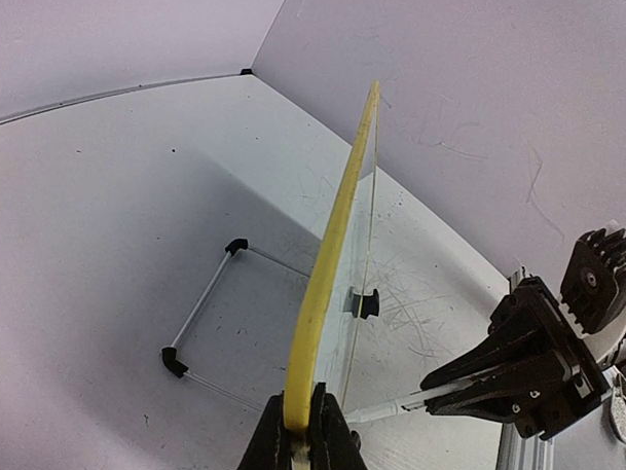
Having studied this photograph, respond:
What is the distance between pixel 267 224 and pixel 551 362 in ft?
1.06

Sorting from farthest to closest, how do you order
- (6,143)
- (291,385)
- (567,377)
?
(6,143) > (567,377) > (291,385)

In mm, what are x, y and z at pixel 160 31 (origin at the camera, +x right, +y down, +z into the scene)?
(-246, -330, 466)

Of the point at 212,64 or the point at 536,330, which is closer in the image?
the point at 536,330

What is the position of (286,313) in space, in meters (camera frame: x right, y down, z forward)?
(-0.026, 0.075, 0.332)

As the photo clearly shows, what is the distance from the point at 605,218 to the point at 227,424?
0.71 metres

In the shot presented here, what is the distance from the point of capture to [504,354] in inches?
6.89

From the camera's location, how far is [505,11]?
0.47 metres

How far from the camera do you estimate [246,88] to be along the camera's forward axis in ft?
2.10

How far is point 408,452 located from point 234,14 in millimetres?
732

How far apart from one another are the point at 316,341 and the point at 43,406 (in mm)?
226

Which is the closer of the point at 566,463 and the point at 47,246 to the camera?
the point at 47,246

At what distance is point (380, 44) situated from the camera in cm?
60.1

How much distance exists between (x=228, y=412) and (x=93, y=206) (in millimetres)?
232

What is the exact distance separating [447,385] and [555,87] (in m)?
0.59

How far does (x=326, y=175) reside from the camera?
549mm

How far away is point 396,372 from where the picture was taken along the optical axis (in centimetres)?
34.3

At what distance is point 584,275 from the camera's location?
0.14 meters

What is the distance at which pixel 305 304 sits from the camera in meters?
0.08

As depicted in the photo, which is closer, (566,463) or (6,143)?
(6,143)

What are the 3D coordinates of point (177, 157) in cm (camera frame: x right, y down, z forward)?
(-16.9, -9.6, 40.7)

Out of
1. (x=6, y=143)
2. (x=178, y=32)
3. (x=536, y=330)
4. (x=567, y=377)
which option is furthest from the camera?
(x=178, y=32)

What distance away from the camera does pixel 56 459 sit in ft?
0.50
